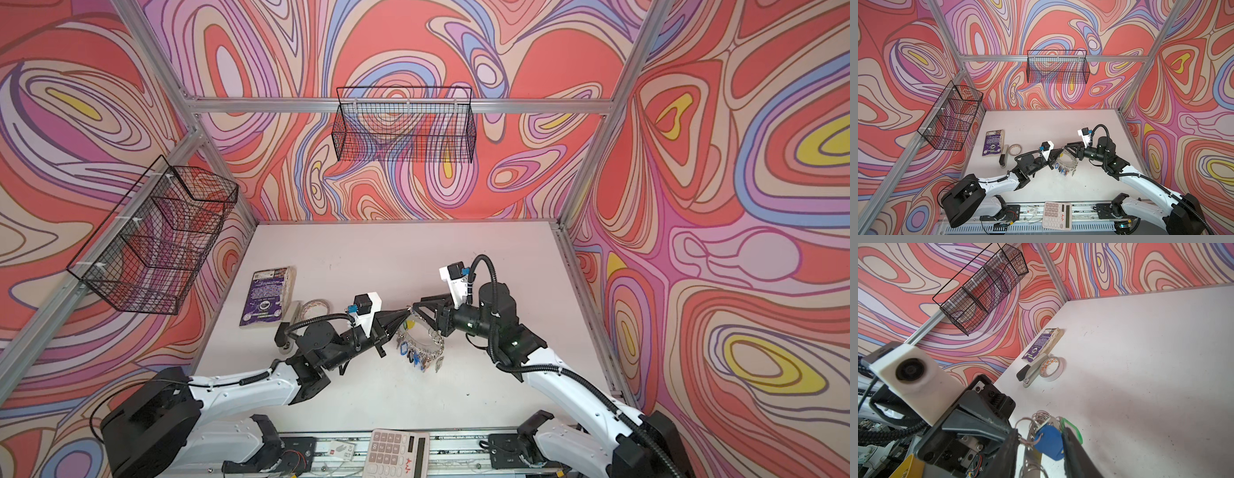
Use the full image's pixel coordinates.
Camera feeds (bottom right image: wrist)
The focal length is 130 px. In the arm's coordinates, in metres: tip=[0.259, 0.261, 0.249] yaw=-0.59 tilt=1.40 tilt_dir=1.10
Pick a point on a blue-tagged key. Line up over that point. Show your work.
Blue-tagged key: at (1049, 443)
Going straight down, the gripper lands at: (1052, 446)
Offset right in the picture ≈ -0.003 m
Offset up in the picture ≈ 0.003 m
Picture right, in the arm's axes = (cos(yaw), sin(yaw)) = (cos(-0.59), sin(-0.59)) = (0.831, -0.556)
Picture up, in the arm's axes = (-sin(yaw), cos(yaw)) = (0.556, 0.831)
Move = offset right · picture right + offset up · picture up = -0.003 · (0.831, -0.556) + 0.003 · (0.556, 0.831) = (-0.001, 0.004) m
Target = tip + move = (0.259, 0.261) + (-0.001, 0.004) = (0.258, 0.265) m
Length of the move = √((-0.001)² + 0.004²) = 0.004 m
Lined up to begin with (within 0.02 m)? 0.004 < 0.02, so yes
